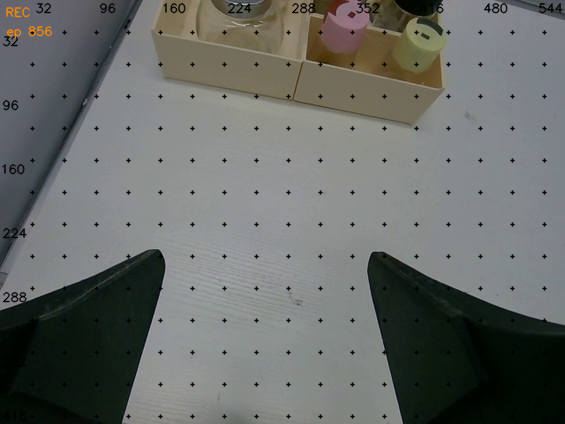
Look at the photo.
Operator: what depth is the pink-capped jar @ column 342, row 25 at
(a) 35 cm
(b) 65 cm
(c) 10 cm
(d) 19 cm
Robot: (a)
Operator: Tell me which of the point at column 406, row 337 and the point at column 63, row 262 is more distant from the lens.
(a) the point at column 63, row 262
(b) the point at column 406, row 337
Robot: (a)
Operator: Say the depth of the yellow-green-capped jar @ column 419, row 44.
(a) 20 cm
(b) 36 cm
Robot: (b)
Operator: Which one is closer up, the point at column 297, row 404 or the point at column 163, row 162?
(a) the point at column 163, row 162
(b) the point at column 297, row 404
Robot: (b)
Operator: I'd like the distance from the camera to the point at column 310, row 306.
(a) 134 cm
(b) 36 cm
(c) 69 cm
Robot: (b)
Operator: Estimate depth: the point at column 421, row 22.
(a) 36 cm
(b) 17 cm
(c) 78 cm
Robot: (a)
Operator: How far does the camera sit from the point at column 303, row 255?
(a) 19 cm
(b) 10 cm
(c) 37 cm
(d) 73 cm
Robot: (c)
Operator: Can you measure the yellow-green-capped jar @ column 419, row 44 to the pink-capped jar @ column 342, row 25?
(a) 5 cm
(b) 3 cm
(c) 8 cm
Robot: (c)
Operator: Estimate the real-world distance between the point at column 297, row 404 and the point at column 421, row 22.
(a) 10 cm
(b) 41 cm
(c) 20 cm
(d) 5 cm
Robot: (b)
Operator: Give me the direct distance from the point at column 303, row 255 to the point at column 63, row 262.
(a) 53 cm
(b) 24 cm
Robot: (b)
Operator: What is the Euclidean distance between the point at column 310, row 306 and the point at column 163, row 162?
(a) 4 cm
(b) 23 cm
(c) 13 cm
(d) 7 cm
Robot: (b)
